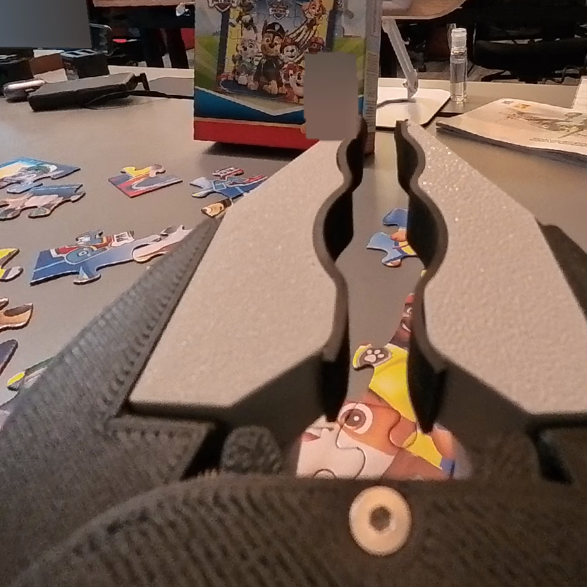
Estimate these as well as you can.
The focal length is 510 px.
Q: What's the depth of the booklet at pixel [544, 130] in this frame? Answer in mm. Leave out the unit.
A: 440
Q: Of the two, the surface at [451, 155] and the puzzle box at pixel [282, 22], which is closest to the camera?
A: surface at [451, 155]
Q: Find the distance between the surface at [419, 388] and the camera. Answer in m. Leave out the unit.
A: 0.080
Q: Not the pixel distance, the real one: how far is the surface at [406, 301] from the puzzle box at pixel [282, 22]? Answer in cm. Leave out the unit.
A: 30.1
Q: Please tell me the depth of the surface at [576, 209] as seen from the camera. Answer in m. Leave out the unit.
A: 0.332
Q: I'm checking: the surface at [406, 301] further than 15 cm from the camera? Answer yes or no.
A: yes
